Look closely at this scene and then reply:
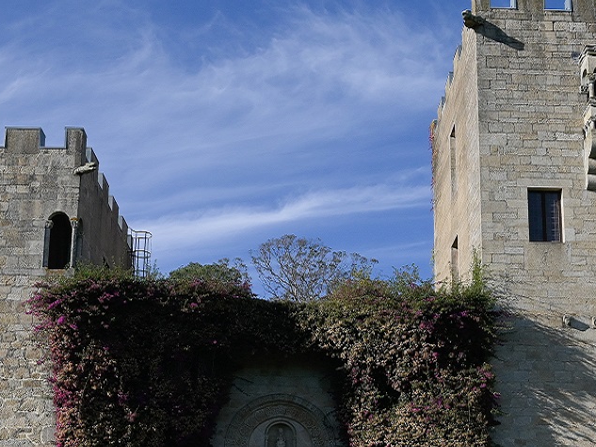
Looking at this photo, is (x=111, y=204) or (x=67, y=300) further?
(x=111, y=204)

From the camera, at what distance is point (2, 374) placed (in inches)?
838

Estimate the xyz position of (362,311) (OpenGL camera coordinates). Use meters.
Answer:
(1.35, -1.82, -21.87)

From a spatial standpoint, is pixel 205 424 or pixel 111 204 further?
pixel 111 204

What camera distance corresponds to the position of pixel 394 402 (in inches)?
853

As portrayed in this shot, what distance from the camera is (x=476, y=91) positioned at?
2311 centimetres

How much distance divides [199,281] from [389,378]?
4403mm

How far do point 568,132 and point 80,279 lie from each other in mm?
10842

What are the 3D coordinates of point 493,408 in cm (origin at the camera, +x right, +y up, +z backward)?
(392, -372, -2108)

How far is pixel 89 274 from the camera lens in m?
21.3

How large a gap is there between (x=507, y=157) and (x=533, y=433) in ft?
19.2

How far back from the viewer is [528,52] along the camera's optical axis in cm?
2345

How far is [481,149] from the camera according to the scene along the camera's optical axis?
893 inches

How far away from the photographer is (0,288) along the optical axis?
857 inches

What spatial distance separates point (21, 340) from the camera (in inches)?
845

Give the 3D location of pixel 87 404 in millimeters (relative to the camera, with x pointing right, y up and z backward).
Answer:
(-4157, -3564, -20611)

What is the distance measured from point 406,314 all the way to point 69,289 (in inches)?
269

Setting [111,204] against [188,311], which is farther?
[111,204]

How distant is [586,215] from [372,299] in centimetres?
492

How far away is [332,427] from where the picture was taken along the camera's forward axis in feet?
73.3

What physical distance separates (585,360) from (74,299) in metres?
10.4
